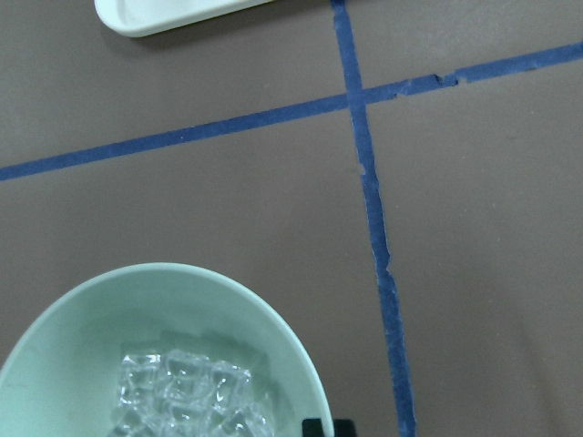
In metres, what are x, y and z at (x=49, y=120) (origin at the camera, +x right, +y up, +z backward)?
(-0.175, 0.070, -0.303)

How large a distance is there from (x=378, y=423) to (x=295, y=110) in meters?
0.188

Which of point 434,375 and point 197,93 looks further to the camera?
point 197,93

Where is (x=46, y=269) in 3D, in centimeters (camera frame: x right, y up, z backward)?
(-16.6, -3.5, -28.4)

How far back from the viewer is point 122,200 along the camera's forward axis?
0.280m

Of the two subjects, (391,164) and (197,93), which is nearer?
(391,164)

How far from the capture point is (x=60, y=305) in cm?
18.5

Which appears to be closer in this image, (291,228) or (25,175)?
(291,228)

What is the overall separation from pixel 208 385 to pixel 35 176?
201 mm

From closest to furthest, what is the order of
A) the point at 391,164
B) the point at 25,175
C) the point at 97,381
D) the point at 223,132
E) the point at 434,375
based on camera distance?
the point at 97,381 → the point at 434,375 → the point at 391,164 → the point at 223,132 → the point at 25,175

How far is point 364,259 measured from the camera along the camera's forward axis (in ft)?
0.791

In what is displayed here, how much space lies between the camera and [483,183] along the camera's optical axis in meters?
0.235

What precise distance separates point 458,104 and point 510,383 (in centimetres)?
15.5

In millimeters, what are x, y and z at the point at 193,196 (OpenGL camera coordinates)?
(-63, 13, -270)

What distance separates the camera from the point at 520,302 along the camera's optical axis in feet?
0.726

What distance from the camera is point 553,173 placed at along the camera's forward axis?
0.749 ft

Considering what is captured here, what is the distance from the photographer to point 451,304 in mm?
228

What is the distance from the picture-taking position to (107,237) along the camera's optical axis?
0.912ft

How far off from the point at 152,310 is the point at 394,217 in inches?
5.47

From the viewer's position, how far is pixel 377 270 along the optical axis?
23.9cm

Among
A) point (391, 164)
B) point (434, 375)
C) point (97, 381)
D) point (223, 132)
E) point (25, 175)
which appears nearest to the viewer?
point (97, 381)

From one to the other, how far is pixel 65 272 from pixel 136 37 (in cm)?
17.0

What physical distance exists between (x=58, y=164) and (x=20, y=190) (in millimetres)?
35
